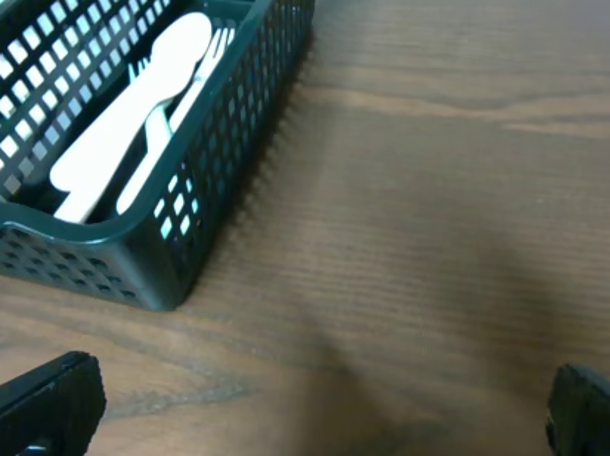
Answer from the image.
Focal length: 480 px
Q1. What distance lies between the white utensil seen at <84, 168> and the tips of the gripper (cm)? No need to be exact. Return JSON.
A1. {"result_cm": 23}

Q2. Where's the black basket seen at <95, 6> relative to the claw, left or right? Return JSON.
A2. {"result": "left"}

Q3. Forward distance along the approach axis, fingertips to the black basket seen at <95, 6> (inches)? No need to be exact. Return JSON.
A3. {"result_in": 10}

